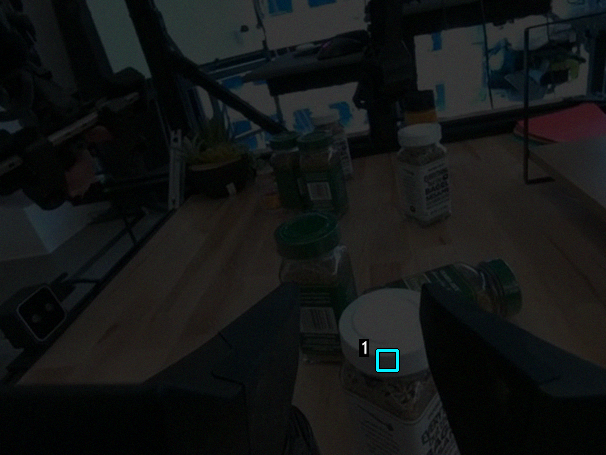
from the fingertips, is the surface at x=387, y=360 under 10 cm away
Yep
